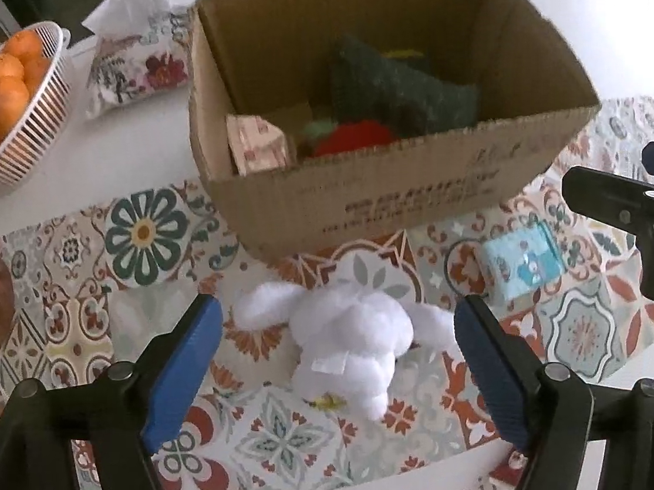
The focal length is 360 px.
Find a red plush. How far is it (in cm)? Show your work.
Pixel: (360, 135)
Opposite edges: (319, 142), (389, 129)
Size in the image = √((389 − 319)² + (142 − 129)²) = 71 px
Real size ≈ 5.4 cm
Distance from the camera = focal length × real size ÷ size in the image = 360 × 5.4 ÷ 71 = 27.4 cm
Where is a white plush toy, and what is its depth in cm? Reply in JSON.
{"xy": [350, 331], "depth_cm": 19.0}
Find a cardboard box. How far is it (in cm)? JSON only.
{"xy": [262, 40], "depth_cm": 24.7}
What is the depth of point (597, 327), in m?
0.26
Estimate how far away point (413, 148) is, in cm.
16.1
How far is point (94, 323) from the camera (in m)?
0.27
